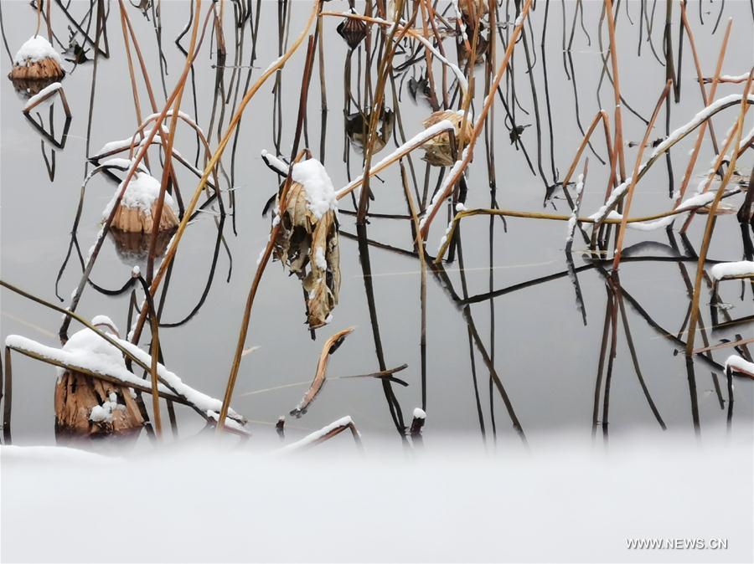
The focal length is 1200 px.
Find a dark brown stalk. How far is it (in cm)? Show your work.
Location: (275, 230)
Edge pixels: (221, 431), (315, 2)
Apparent size = sqrt((315 - 221)^2 + (431 - 2)^2) = 439 px
True size ≈ 60.0 cm
Depth = focal length * true size / apparent size = 1200 * 60.0 / 439 = 164.0 cm
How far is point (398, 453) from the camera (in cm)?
167.9
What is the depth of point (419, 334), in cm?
202.0
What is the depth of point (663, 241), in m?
2.400
